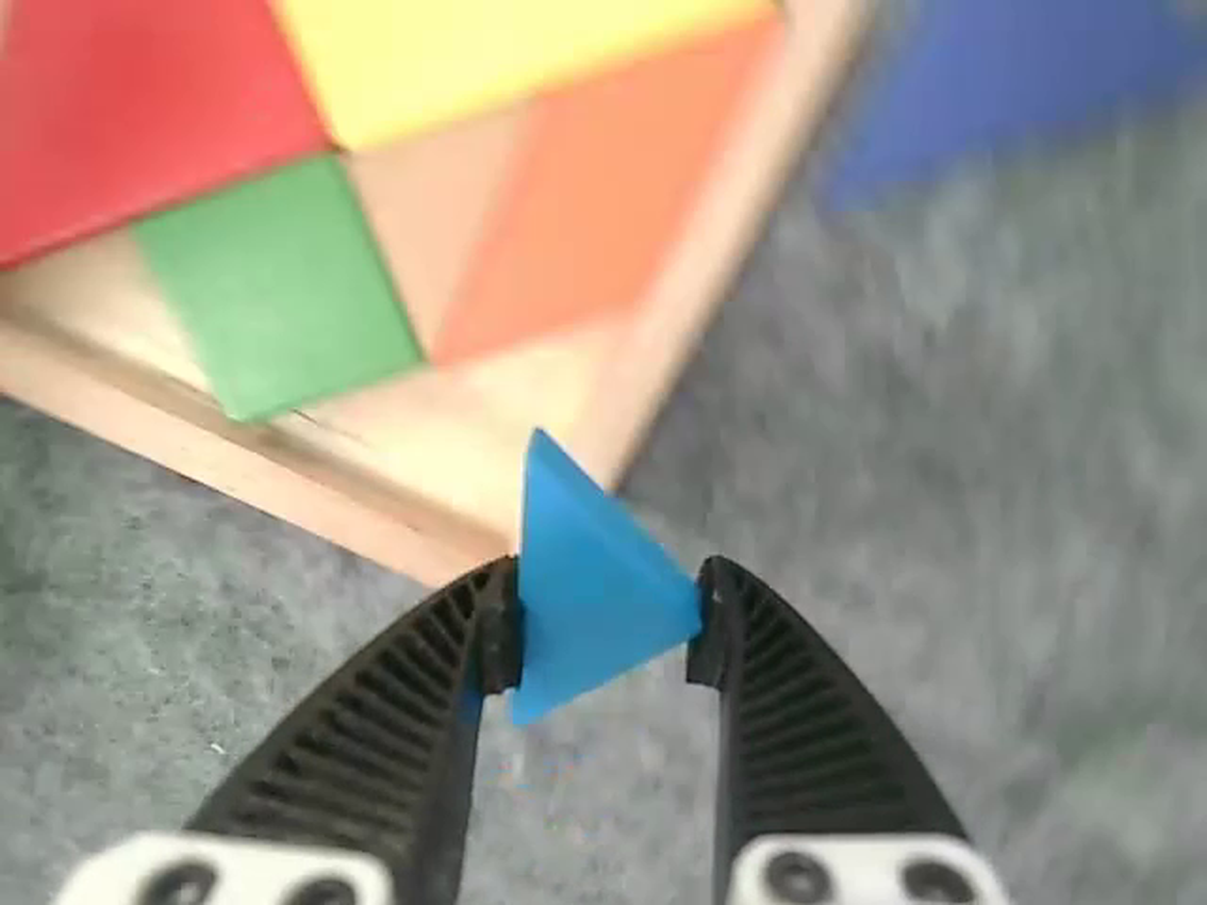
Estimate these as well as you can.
From the image, the width of the green square is estimated at 3.7 centimetres.
Going straight from the small blue triangle at pixel 610,602 to the green square at pixel 270,268 covers 8.1 centimetres.
From where the picture was taken, the small blue triangle at pixel 610,602 is about 11.8 centimetres away.
